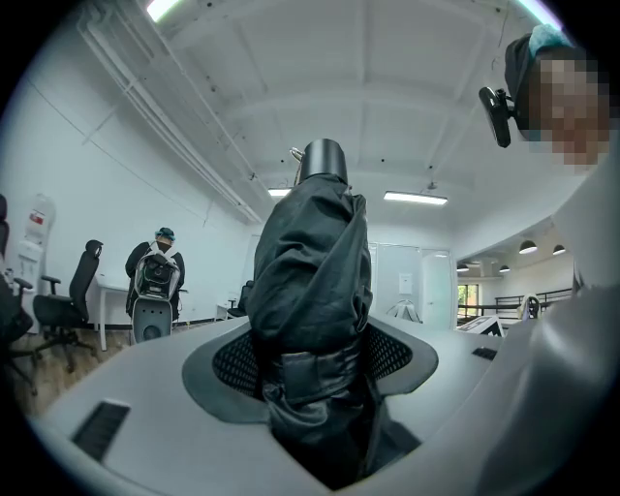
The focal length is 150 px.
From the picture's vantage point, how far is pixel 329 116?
203.4 centimetres

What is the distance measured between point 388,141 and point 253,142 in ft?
9.165

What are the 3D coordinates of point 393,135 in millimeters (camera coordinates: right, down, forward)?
(1487, -2020, 2086)

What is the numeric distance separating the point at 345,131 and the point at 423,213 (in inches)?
119.75

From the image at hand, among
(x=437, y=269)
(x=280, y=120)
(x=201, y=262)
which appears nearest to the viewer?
(x=280, y=120)

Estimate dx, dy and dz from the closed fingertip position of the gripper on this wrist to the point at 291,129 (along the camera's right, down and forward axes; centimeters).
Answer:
(-41.0, -228.8, 224.6)

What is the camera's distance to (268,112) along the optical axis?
6.628 ft

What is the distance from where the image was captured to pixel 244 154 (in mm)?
2845

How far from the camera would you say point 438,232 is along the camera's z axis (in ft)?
10.656

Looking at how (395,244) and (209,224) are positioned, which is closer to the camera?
(209,224)

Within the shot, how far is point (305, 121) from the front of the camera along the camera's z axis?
7.136 ft

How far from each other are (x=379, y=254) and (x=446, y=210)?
96.65 inches

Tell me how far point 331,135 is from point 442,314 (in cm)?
473.7

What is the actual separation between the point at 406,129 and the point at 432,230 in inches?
105.91

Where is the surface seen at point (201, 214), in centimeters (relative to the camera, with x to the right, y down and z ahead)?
(-226.0, -63.6, 253.2)

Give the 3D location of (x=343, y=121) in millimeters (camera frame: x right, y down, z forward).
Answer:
(549, -2183, 2085)

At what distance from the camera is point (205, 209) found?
2637 mm

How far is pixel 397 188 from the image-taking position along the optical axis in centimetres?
328.1

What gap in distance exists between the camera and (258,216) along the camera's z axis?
381.3 cm

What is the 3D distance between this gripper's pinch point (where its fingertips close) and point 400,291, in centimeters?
372.9

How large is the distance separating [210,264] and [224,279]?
0.582 m

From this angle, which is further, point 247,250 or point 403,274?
point 247,250

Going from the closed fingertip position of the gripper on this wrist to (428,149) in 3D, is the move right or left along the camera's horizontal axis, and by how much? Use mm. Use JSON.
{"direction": "right", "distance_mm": 2238}

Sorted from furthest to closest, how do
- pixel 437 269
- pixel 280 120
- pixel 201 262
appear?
pixel 437 269 → pixel 201 262 → pixel 280 120

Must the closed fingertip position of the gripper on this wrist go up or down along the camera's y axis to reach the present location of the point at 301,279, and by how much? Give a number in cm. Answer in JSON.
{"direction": "up", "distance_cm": 3.1}

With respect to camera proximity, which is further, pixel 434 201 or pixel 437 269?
pixel 437 269

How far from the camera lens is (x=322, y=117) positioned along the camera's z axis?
2066mm
